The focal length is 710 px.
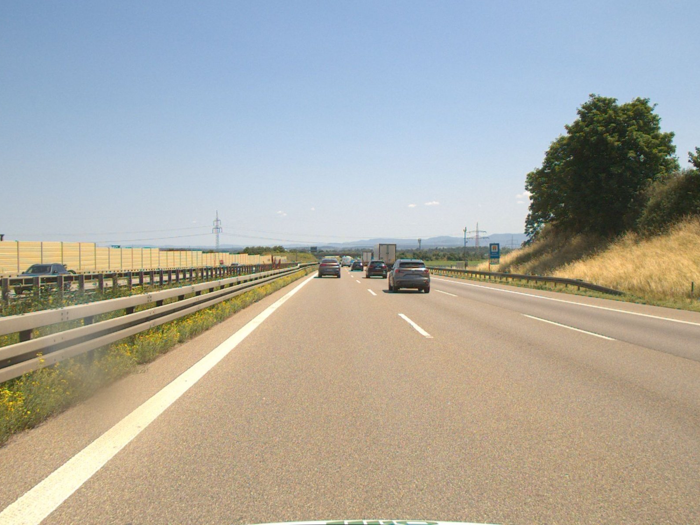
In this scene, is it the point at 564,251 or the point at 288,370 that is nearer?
the point at 288,370

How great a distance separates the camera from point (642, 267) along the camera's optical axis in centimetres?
3627

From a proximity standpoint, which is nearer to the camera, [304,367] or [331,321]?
[304,367]

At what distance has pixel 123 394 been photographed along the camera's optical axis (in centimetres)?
786

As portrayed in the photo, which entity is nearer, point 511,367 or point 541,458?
point 541,458

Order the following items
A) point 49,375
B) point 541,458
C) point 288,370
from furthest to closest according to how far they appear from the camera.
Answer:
point 288,370
point 49,375
point 541,458

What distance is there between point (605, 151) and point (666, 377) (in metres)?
50.3

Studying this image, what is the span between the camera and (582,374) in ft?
31.8

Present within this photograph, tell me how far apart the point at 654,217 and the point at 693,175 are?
3717 millimetres

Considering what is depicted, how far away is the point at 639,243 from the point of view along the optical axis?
48166 mm

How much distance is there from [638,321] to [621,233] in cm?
3933

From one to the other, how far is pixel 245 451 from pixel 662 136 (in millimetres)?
56054

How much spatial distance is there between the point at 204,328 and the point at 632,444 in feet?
35.2

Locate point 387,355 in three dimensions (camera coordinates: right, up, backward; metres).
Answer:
(0.61, -1.44, -11.44)

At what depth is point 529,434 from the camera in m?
6.32

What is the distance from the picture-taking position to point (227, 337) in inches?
538

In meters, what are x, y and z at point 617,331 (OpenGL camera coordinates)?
(5.91, -1.45, -15.64)

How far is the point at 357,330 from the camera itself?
50.3 feet

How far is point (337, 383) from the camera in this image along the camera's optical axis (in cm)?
883

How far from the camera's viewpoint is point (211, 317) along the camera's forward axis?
1576 cm

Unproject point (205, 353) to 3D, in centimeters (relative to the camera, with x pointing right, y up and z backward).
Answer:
(-232, -140, -1138)

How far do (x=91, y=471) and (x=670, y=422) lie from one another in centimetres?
528

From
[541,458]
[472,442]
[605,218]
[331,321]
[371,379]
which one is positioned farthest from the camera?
[605,218]
